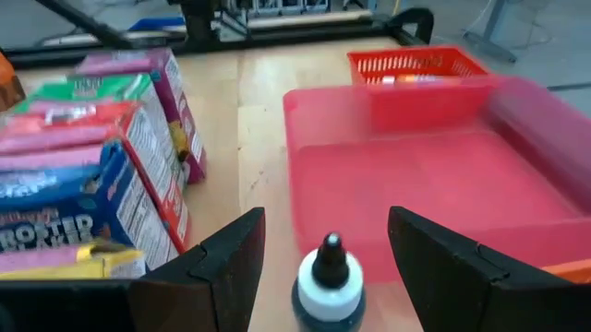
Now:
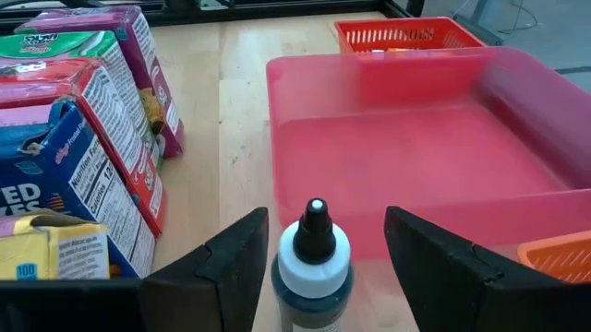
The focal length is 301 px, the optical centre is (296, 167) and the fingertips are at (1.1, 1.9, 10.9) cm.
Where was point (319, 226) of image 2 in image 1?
[335, 256]
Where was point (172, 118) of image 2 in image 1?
[196, 147]
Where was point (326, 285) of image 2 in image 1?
[341, 310]
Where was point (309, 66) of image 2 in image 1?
[323, 96]
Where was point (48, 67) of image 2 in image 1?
[98, 112]
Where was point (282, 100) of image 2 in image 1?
[297, 128]
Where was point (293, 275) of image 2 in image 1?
[311, 300]
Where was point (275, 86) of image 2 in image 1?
[291, 115]
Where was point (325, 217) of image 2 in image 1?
[340, 250]
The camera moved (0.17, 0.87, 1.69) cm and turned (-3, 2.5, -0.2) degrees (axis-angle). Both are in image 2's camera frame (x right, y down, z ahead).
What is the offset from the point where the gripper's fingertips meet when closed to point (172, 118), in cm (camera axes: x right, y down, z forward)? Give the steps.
Same point in image 1: (196, 147)
Lens distortion: small
With the camera's turn undone = (196, 147) rotated by (3, -2.5, 0.2) degrees = (181, 130)
Disparity in y = 130 − 118 = 12 px
Pixels from centre = 130 − 167 = -37 px
Depth = (focal length × move down − pixels from centre × move ahead) ÷ disparity = (301 × 0.87 − (-37) × 1.69) ÷ 12 = (261.87 − (-62.53)) ÷ 12 = 324.4 ÷ 12 = 27.0 cm
Right of the camera ≈ -11.3 cm
Down from the camera ≈ -4.4 cm
Offset = (right, down, depth) − fingertips = (-11.3, -4.4, 27.0) − (1.1, 1.9, 10.9) = (-12.4, -6.3, 16.1) cm
Would closing now pinch that exact spot? no
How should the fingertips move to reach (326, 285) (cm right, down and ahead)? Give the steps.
Same point in image 1: (341, 310)
Lens distortion: small
With the camera's turn undone = (341, 310) rotated by (3, -2.5, 0.2) degrees = (326, 291)
Disparity in y = 291 − 285 = 6 px, too small to triangulate
Depth by eye ≈ 10.1 cm
Right of the camera = (x − centre x) × depth ÷ focal length = (326 − 296) × 10.1 ÷ 301 = 1.0 cm
Down from the camera = (y − centre y) × depth ÷ focal length = (285 − 167) × 10.1 ÷ 301 = 4.0 cm
Offset = (right, down, depth) − fingertips = (1.0, 4.0, 10.1) − (1.1, 1.9, 10.9) = (-0.1, 2.1, -0.8) cm
Would closing now pinch that exact spot? maybe
